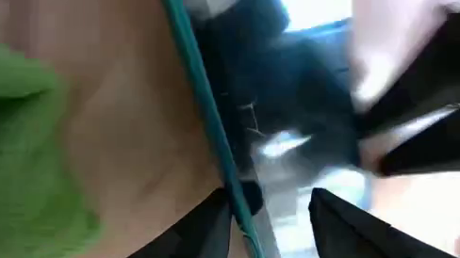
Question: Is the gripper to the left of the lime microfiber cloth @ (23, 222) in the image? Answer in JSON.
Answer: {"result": false}

